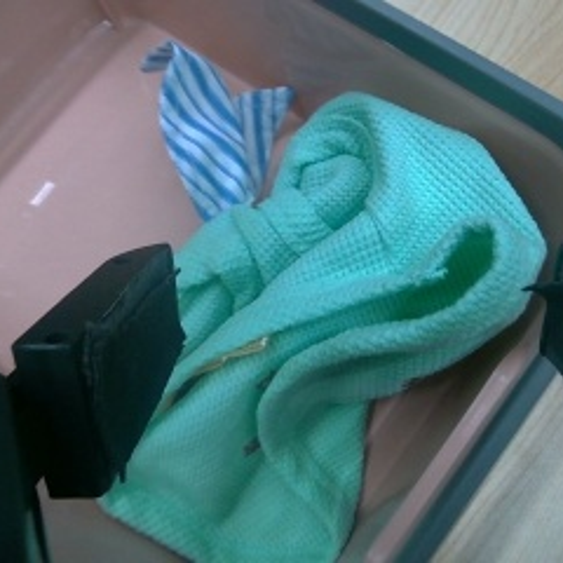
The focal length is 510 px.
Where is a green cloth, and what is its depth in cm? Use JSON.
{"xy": [353, 282], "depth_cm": 16.6}
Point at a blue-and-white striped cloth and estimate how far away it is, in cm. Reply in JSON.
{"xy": [221, 125], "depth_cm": 22.5}
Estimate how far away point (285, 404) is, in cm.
17.6
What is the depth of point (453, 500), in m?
0.127
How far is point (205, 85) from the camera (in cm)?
22.8
